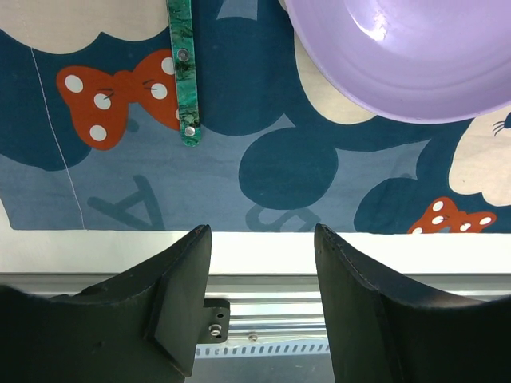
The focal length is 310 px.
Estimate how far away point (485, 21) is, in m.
0.17
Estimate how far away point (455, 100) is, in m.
0.19
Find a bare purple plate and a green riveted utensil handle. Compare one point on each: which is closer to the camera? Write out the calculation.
Bare purple plate: at (419, 61), depth ≈ 18.3 cm
Green riveted utensil handle: at (181, 29), depth ≈ 15.9 cm
Compare the depths: 15.9 < 18.3
Closer: green riveted utensil handle
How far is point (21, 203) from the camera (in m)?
0.22
